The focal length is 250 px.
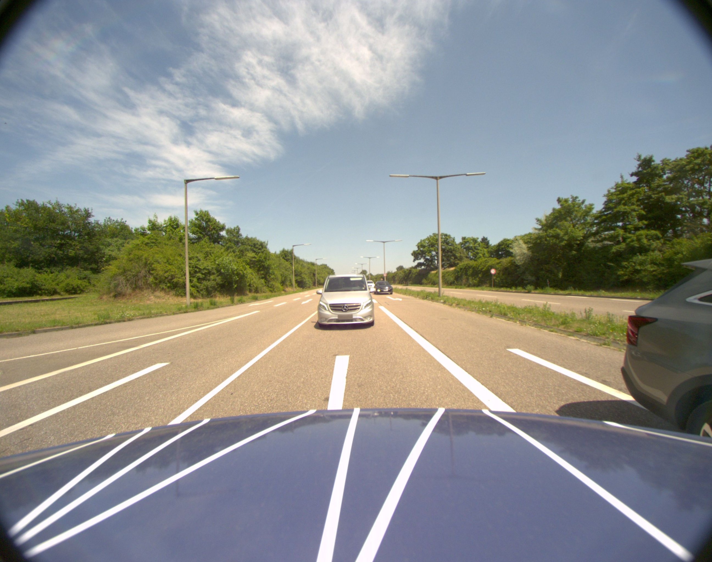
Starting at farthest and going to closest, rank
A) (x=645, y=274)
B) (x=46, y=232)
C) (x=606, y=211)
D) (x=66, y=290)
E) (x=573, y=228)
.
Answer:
(x=46, y=232) > (x=66, y=290) > (x=573, y=228) > (x=606, y=211) > (x=645, y=274)

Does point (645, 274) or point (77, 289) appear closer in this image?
point (645, 274)

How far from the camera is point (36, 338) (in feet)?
30.2

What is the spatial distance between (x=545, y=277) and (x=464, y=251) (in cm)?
4993

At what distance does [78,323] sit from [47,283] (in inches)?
1180

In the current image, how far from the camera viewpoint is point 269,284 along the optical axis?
124 feet

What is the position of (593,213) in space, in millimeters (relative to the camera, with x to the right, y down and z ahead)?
(21477, -6426, 22772)

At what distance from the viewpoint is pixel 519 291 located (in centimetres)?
2348

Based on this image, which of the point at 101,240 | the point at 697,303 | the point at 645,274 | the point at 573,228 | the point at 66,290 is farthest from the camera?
the point at 101,240

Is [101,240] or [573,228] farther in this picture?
[101,240]

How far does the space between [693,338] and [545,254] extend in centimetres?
2682

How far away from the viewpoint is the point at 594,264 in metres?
20.6

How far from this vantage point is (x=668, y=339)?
1.95 metres

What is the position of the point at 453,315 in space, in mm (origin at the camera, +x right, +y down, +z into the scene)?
(4321, 1424, 11263)

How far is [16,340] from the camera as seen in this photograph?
8.96 m

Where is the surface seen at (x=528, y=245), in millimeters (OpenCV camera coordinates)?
(18209, -4074, 26631)

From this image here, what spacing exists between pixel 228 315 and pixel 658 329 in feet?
51.0

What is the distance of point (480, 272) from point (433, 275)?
68.5ft

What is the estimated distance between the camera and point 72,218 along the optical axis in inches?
1440

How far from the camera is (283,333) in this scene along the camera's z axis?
839 cm

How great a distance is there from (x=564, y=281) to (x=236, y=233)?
1389 inches

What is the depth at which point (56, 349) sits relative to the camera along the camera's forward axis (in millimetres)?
7300

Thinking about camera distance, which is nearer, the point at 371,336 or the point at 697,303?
the point at 697,303
